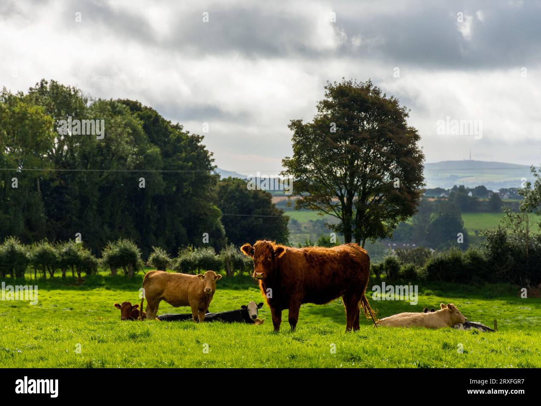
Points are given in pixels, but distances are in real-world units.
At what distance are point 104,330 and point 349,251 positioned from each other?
671cm

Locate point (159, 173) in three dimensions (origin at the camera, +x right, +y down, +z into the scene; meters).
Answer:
(-14.07, -3.73, 67.80)

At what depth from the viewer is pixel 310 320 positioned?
26002 mm

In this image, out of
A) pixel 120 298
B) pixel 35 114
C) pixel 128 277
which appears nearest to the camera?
pixel 120 298

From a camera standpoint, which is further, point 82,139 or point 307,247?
point 82,139

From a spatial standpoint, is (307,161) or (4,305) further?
(307,161)

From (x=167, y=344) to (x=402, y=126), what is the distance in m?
33.9

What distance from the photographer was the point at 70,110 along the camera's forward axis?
6460cm

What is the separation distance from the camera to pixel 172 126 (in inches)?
3142

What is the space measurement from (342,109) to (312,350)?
3268 centimetres

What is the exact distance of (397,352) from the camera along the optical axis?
1021 cm

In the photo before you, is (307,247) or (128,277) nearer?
(307,247)

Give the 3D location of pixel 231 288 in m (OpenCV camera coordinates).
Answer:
(-2.74, 5.94, 37.22)

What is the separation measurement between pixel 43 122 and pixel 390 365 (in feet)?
181

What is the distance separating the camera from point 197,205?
2896 inches

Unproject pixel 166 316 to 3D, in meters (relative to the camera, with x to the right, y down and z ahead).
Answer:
(-3.70, 4.05, 19.17)

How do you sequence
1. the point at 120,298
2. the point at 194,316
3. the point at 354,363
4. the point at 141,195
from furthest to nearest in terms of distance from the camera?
1. the point at 141,195
2. the point at 120,298
3. the point at 194,316
4. the point at 354,363

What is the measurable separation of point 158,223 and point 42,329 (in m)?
56.8

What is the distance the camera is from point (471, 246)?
139ft

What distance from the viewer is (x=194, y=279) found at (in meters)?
18.6

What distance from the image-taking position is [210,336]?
12.2 metres

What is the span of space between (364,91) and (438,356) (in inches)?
1320

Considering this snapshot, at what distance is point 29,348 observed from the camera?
36.6ft
